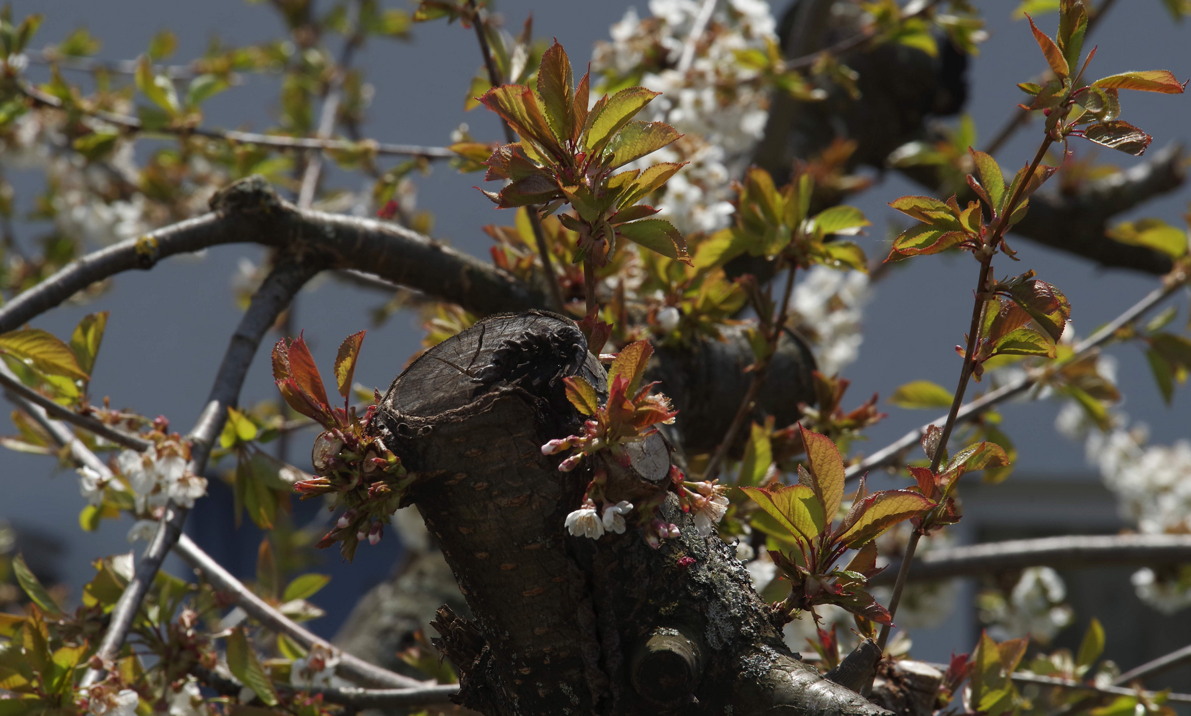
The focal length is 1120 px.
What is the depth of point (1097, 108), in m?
0.55
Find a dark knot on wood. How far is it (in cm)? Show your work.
Location: (666, 667)
Edges: (665, 708), (669, 628)
Apparent size = sqrt((669 - 665)**2 + (708 - 628)**2) = 80 px
Physical size ~ 4.1 cm
Depth = focal length * physical size / apparent size = 1120 * 4.1 / 80 = 57.4 cm
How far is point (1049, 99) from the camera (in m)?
0.55
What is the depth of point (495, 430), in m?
0.57
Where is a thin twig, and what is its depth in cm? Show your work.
Location: (966, 367)
Edges: (880, 646), (1048, 134)
Apparent size = sqrt((1048 - 880)**2 + (646 - 134)**2) = 539 px
Physical size ~ 28.6 cm
Depth = focal length * physical size / apparent size = 1120 * 28.6 / 539 = 59.4 cm
